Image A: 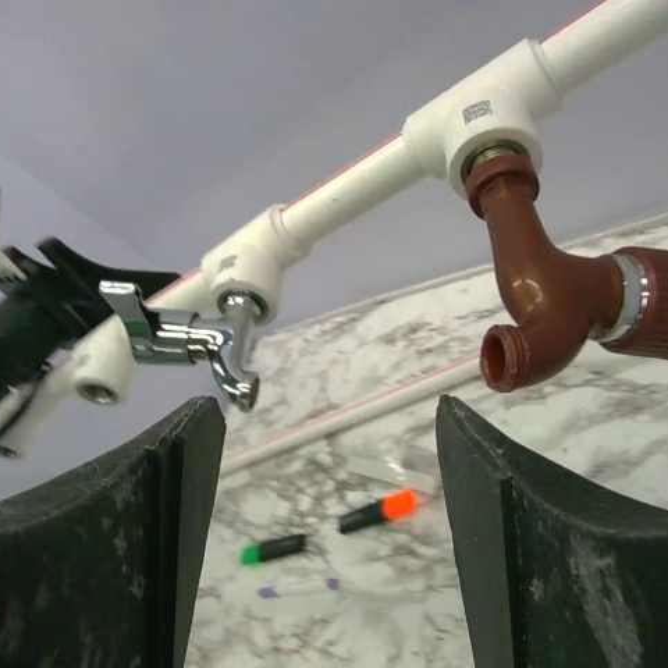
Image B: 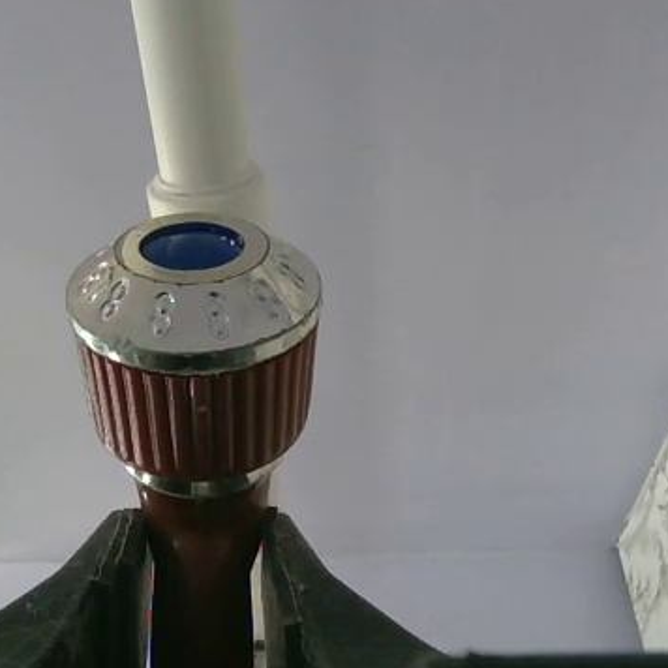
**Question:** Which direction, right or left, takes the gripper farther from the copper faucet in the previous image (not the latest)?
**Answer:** left

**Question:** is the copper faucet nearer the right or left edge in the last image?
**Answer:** left

